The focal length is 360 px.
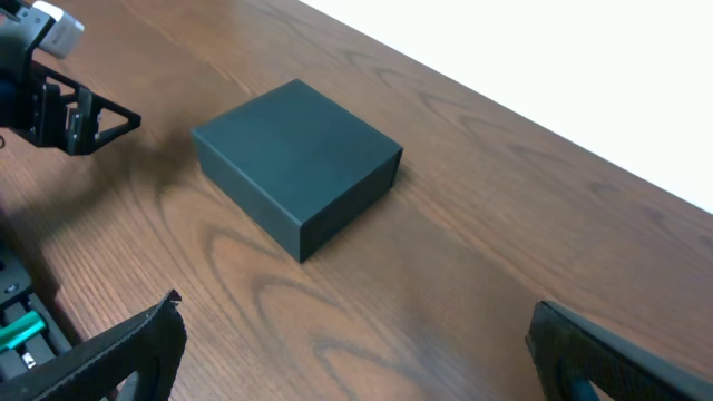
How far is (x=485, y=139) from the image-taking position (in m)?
0.63

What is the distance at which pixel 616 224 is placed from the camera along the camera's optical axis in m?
0.54

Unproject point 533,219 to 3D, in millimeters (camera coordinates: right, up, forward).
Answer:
(263, -31, 525)

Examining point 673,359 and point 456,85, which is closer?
point 673,359

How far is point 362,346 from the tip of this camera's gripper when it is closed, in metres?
0.31

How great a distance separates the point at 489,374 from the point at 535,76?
525mm

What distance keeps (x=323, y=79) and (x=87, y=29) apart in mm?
482

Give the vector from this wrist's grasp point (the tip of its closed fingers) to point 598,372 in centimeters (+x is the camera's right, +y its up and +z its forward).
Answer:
(4.7, 0.1, -2.6)

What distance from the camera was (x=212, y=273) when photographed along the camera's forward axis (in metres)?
0.42

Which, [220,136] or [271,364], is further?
[220,136]

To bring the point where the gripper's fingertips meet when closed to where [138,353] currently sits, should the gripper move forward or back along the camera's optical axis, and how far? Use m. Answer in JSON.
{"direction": "back", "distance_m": 0.018}

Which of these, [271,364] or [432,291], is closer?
[271,364]

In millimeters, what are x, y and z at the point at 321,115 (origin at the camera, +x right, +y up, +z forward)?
(-43, 113, 489)

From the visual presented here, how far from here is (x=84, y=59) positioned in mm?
646

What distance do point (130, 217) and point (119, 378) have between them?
0.45 m

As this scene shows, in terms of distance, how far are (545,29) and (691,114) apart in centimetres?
25.2

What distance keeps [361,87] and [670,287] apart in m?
0.56

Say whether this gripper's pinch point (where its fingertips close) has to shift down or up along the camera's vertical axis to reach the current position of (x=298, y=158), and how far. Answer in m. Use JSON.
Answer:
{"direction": "up", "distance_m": 0.083}

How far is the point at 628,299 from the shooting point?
1.502 feet

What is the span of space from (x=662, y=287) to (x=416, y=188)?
0.35m

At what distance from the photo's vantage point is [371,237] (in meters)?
0.47

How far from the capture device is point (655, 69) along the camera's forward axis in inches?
21.31

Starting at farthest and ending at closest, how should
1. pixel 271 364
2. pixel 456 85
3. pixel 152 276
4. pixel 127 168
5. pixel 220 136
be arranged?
pixel 456 85, pixel 127 168, pixel 220 136, pixel 152 276, pixel 271 364

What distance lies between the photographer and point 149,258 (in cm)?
42.0

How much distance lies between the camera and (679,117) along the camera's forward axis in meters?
0.55

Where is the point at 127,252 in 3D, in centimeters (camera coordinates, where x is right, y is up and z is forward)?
(-26.5, -6.3, 42.2)

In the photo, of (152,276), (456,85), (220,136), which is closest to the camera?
(152,276)
